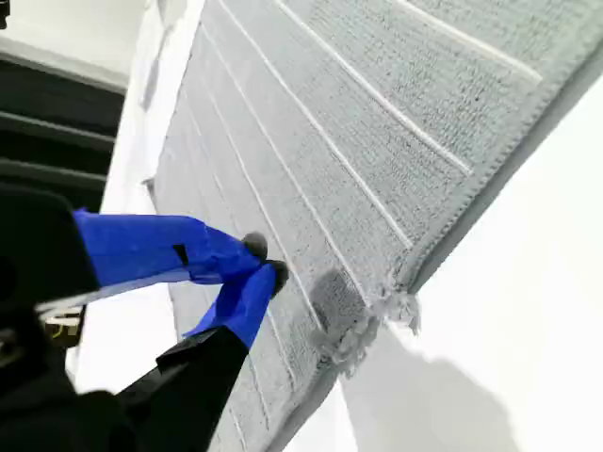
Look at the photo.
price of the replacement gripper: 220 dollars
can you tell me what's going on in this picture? a black gripper with blue tape on its fingers is hovering over a grey striped cloth with a frayed corner, laid on a white surface.
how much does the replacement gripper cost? it costs 220 dollars.
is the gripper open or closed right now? closed, or very nearly
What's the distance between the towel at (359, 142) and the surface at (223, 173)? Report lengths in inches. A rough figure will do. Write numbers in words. Five inches.
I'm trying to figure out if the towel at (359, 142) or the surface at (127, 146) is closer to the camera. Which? The towel at (359, 142).
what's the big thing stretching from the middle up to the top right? it's a grey cloth with thin white stripes, like a towel or mat.
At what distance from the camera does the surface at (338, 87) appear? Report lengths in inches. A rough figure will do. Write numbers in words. Six inches.
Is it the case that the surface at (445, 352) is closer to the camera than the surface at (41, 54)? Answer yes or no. Yes.
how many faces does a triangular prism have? a triangular prism has five faces.
